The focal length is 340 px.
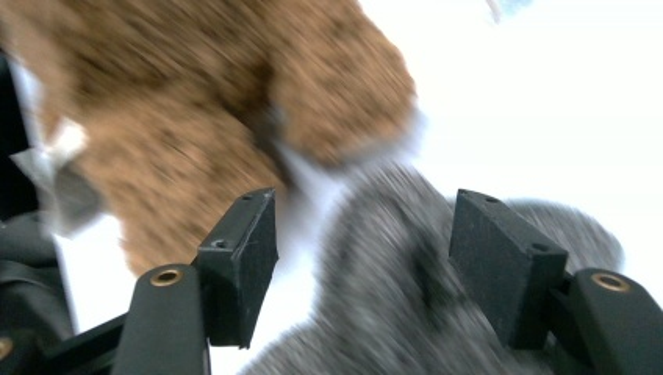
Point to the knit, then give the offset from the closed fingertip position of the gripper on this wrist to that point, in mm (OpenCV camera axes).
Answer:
(391, 288), offset (18, 36, 37)

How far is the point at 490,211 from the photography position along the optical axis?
86 millimetres

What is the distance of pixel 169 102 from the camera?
0.601ft

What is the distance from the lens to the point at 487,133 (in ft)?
0.672

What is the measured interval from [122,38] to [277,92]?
0.083m

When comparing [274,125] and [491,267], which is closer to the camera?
[491,267]

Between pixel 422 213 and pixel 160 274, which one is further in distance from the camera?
pixel 422 213

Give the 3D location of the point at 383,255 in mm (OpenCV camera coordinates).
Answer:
(25, 32, 161)

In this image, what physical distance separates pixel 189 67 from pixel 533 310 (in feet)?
0.614

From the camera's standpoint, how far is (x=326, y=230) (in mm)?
187

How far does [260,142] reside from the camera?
242 millimetres

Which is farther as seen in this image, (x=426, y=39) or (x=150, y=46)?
(x=426, y=39)

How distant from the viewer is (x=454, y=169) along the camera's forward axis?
19.6cm

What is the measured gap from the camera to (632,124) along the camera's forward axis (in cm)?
18.6

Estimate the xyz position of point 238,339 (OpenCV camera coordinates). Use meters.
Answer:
(-0.020, 0.033, 0.073)

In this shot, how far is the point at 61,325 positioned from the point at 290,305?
228mm

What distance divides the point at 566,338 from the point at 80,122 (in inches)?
8.89

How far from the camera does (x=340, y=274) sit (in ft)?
0.534
